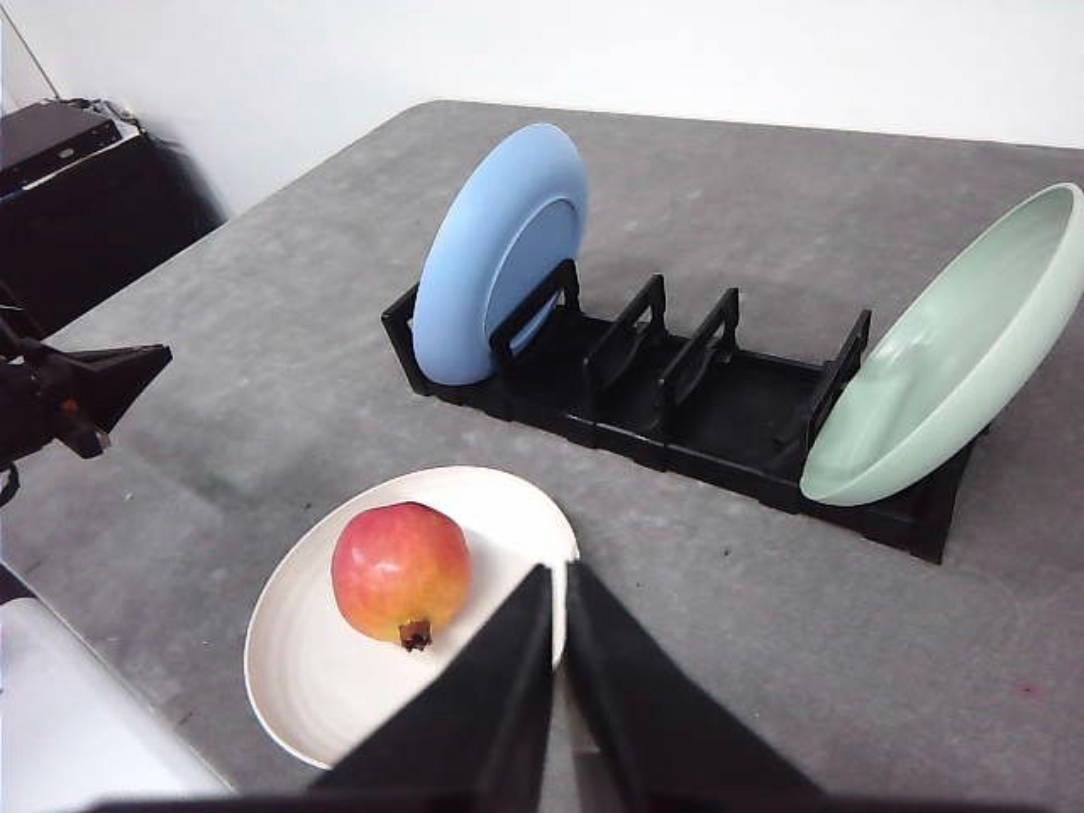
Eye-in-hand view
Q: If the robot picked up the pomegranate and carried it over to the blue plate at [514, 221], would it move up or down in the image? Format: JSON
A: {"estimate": "up"}
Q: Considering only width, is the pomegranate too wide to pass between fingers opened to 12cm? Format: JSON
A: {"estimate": false}
